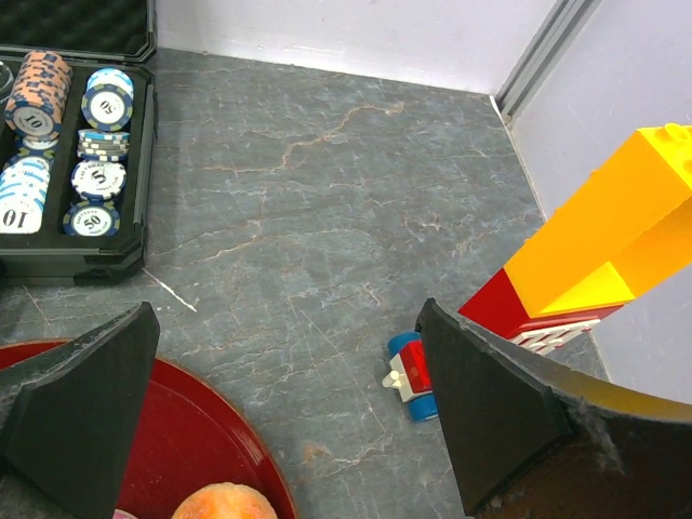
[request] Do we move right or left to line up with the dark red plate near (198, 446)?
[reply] For the dark red plate near (198, 446), it's left.
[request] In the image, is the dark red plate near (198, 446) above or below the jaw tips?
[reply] In the image, the dark red plate near (198, 446) is below the jaw tips.
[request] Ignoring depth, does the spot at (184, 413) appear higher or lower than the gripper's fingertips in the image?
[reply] In the image, the spot at (184, 413) appears lower than the gripper's fingertips.
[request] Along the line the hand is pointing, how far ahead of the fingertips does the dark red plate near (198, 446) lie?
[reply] Roughly 0.016 metres.
